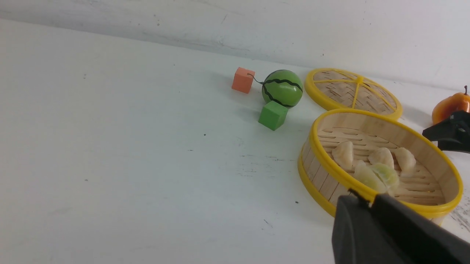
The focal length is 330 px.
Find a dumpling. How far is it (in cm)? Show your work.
Position in the image: (405, 158)
Edge pixels: (402, 147), (410, 176)
Span in pixels = √((410 - 402)² + (176 - 147)²) = 30 px
True span ≈ 4.9 cm
Distance from the camera = focal length × true span / span in pixels = 330 × 4.9 / 30 = 53.9 cm
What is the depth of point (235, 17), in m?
0.77
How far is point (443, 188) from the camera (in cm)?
48.5
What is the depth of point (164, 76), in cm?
66.2
